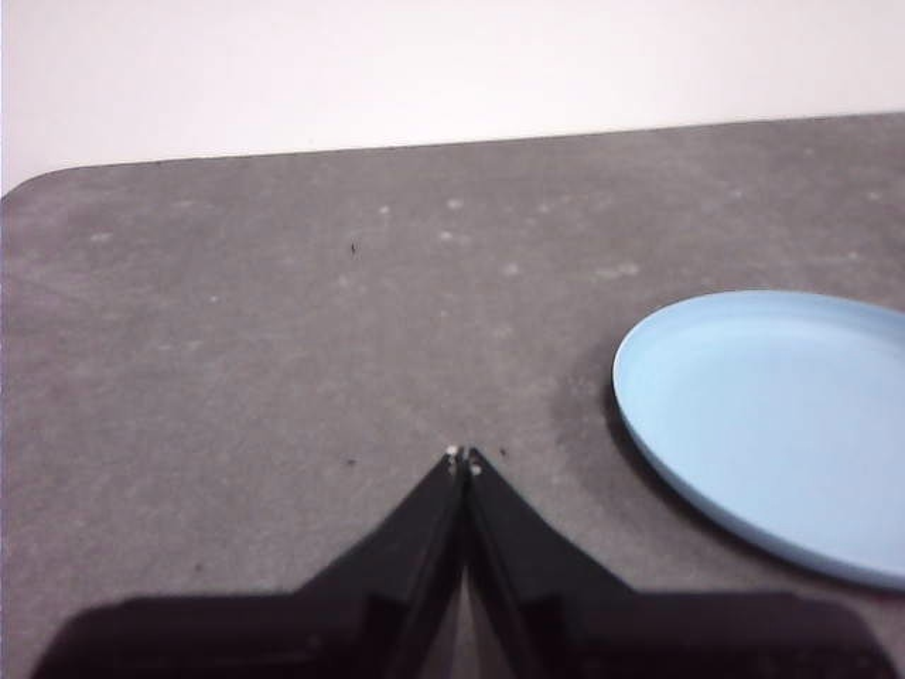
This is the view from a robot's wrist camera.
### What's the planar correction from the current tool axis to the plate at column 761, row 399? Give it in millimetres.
right by 153 millimeters and down by 72 millimeters

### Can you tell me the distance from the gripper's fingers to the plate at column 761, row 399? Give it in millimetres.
250 millimeters

